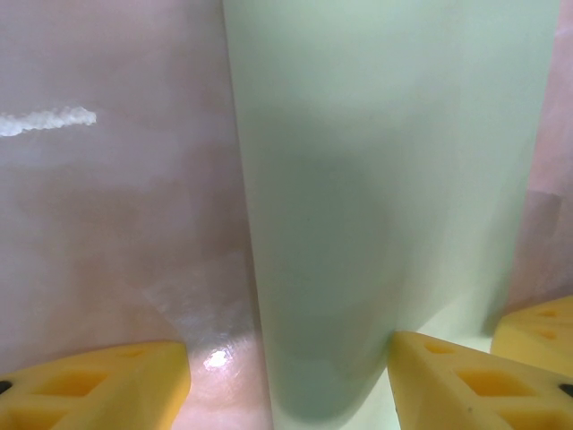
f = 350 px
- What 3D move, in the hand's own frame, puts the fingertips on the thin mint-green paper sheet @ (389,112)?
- Right 2.1 centimeters, up 6.0 centimeters, forward 0.4 centimeters.
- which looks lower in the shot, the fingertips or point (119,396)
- Point (119,396).
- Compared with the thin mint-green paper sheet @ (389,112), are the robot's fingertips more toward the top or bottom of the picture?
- Bottom.
